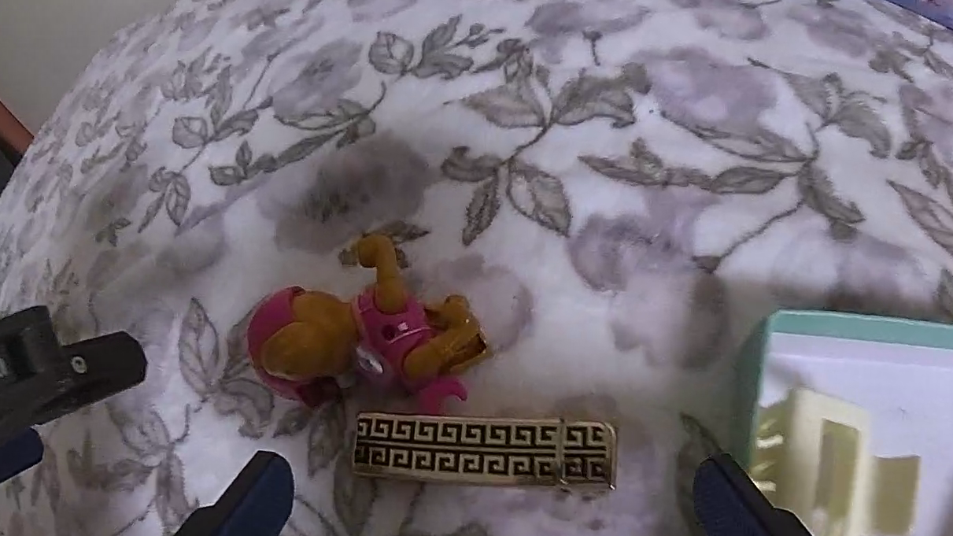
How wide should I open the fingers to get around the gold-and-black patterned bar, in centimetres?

1.9 cm.

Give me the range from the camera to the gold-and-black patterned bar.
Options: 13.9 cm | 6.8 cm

13.9 cm

